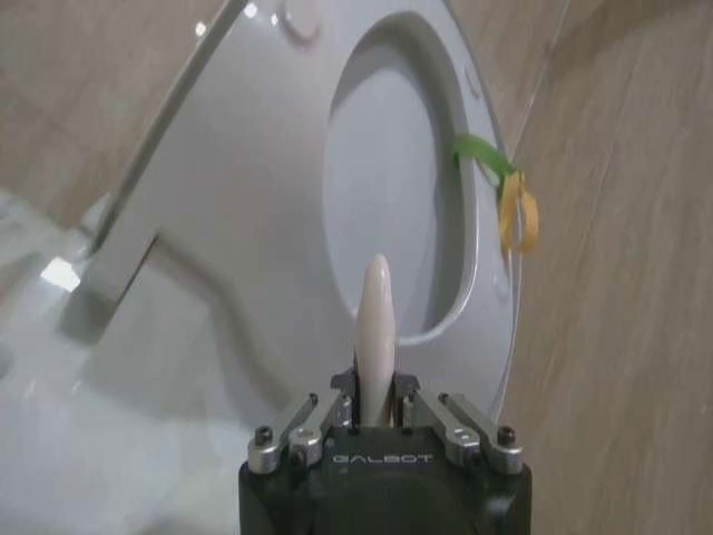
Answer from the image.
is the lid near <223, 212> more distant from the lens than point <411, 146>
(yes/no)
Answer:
No
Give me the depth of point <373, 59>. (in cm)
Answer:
Roughly 42.5 centimetres
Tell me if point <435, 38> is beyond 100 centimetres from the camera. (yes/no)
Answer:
No
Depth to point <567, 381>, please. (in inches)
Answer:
Roughly 26.1 inches
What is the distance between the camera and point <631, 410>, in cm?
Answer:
Roughly 57.1 centimetres
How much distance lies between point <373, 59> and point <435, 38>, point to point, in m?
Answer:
Roughly 0.092 metres
